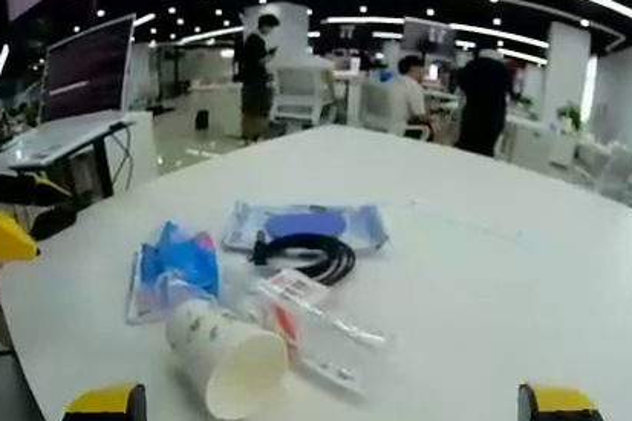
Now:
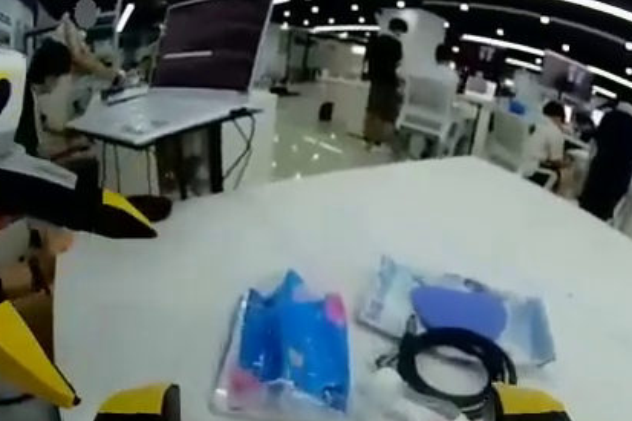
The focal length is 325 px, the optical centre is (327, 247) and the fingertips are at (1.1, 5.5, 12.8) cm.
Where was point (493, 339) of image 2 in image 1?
[334, 236]
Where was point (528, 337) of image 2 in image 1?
[365, 230]
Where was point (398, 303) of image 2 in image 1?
[253, 230]
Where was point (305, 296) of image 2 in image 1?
[180, 237]
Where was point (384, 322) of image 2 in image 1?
[244, 242]
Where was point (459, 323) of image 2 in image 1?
[302, 230]
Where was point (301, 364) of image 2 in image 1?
[181, 275]
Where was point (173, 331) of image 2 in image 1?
[92, 287]
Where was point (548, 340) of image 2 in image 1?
[381, 228]
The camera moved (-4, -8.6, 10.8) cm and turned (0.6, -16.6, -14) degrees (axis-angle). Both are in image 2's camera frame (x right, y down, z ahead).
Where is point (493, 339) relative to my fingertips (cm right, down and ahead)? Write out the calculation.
Same point in image 1: (334, 236)
Lens distortion: too large to triangulate
Depth by eye ≈ 29.1 cm
Right of the camera ≈ 16.9 cm
Down from the camera ≈ 9.4 cm
Offset = (right, down, depth) - fingertips = (16.9, 9.4, 29.1) - (1.1, 5.5, 12.8) = (15.8, 3.9, 16.3) cm
If I closed now, would that point be between the fingertips? no
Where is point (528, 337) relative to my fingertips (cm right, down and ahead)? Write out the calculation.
Same point in image 1: (365, 230)
Lens distortion: too large to triangulate
Depth by eye ≈ 28.5 cm
Right of the camera ≈ 21.2 cm
Down from the camera ≈ 9.5 cm
Offset = (right, down, depth) - fingertips = (21.2, 9.5, 28.5) - (1.1, 5.5, 12.8) = (20.1, 4.0, 15.7) cm
If I closed now, would that point be between the fingertips? no
